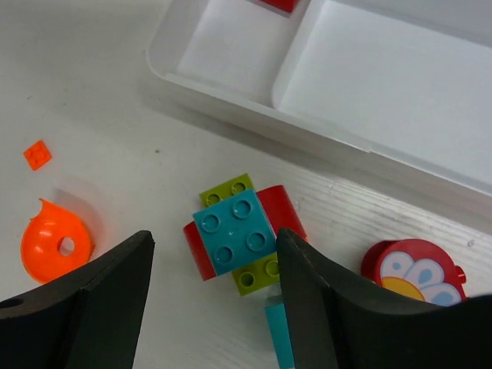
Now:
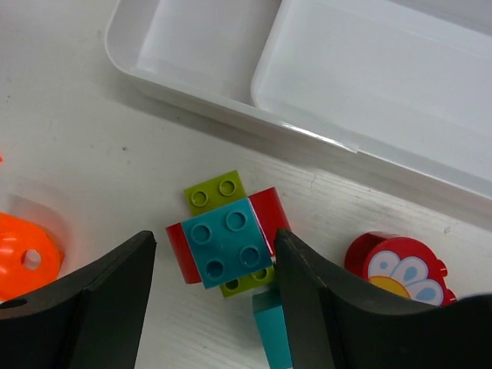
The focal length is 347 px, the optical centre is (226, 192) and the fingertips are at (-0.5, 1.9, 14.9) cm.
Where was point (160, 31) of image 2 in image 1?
[196, 49]
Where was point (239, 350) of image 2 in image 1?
[251, 352]
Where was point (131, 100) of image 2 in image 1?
[167, 108]
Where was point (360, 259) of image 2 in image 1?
[373, 261]
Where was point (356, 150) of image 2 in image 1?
[368, 150]
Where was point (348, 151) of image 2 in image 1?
[360, 152]
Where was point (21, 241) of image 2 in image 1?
[59, 229]
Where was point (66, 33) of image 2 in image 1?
[117, 52]
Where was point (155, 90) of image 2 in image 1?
[187, 97]
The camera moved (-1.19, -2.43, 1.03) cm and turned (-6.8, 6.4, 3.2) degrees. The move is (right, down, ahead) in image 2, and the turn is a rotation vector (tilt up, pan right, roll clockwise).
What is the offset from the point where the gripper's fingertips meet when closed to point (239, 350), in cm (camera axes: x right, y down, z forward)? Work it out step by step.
In image 1: (251, 352)
Lens distortion: small
Corrected for the turn = (251, 352) rotated by (6.8, -6.4, -3.2) degrees = (219, 304)
Parallax in y = 304 - 350 = -46 px
Pixels from centre = 304 - 192 = 112 px
Depth = (focal length × move down - pixels from centre × move ahead) / parallax = (347 × (-2.43) - 112 × 1.03) / (-46) = (-843.21 - 115.36) / (-46) = -958.57 / (-46) = 20.8 cm
Right of the camera = (x - centre x) × depth / focal length = (239 - 226) × 20.8 / 347 = 0.8 cm
Down from the camera = (y - centre y) × depth / focal length = (350 - 192) × 20.8 / 347 = 9.5 cm
From the fingertips = (right, down, depth) - fingertips = (0.8, 9.5, 20.8) - (-0.5, 1.9, 14.9) = (1.3, 7.6, 5.9) cm
Between the fingers? no
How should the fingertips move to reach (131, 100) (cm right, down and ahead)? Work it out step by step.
In image 1: (167, 108)
Lens distortion: small
Corrected for the turn = (167, 108) rotated by (6.8, -6.4, -3.2) degrees = (117, 65)
Parallax in y = 65 - 100 = -35 px
Pixels from centre = 65 - 192 = -127 px
Depth = (focal length × move down - pixels from centre × move ahead) / parallax = (347 × (-2.43) - (-127) × 1.03) / (-35) = (-843.21 - (-130.81)) / (-35) = -712.4 / (-35) = 20.4 cm
Right of the camera = (x - centre x) × depth / focal length = (131 - 226) × 20.4 / 347 = -5.6 cm
Down from the camera = (y - centre y) × depth / focal length = (100 - 192) × 20.4 / 347 = -5.4 cm
From the fingertips = (right, down, depth) - fingertips = (-5.6, -5.4, 20.4) - (-0.5, 1.9, 14.9) = (-5.1, -7.3, 5.5) cm
Between the fingers? no
